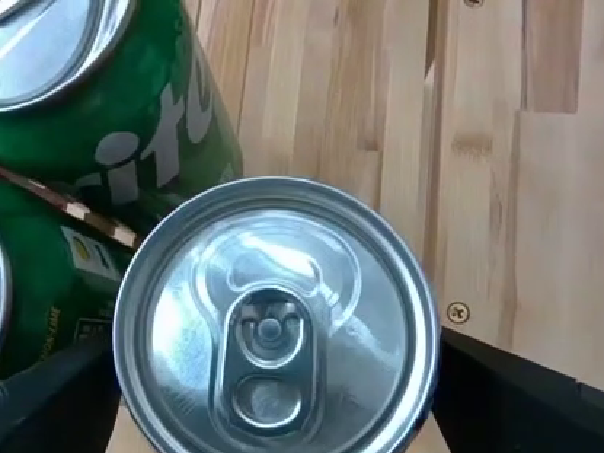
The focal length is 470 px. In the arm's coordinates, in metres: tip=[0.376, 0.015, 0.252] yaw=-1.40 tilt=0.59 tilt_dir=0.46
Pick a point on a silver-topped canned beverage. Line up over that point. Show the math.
Silver-topped canned beverage: at (277, 322)
Where the gripper would land: (276, 349)
Error right in the picture ≈ 0.003 m
Error up in the picture ≈ 0.002 m
Picture right, in the arm's axes = (cos(yaw), sin(yaw)) = (cos(-1.40), sin(-1.40)) = (0.170, -0.985)
Picture up, in the arm's axes = (-sin(yaw), cos(yaw)) = (0.985, 0.170)
Move = error right · picture right + error up · picture up = 0.003 · (0.170, -0.985) + 0.002 · (0.985, 0.170) = (0.002, -0.003) m
Goal = tip + move = (0.376, 0.015) + (0.002, -0.003) = (0.378, 0.012) m
Distance to move = √(0.002² + (-0.003)²) = 0.004 m
Already lined up (within 0.02 m)? 0.004 < 0.02, so yes
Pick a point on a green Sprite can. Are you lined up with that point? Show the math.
Green Sprite can: at (70, 80)
Where the gripper would land: (276, 349)
Error right in the picture ≈ -0.035 m
Error up in the picture ≈ 0.050 m
Picture right, in the arm's axes = (cos(yaw), sin(yaw)) = (cos(-1.40), sin(-1.40)) = (0.170, -0.985)
Picture up, in the arm's axes = (-sin(yaw), cos(yaw)) = (0.985, 0.170)
Move = error right · picture right + error up · picture up = -0.035 · (0.170, -0.985) + 0.050 · (0.985, 0.170) = (0.043, 0.043) m
Goal = tip + move = (0.376, 0.015) + (0.043, 0.043) = (0.419, 0.058) m
Distance to move = √(0.043² + 0.043²) = 0.061 m
Lined up (within 0.02 m)? 0.061 ≥ 0.02, so no
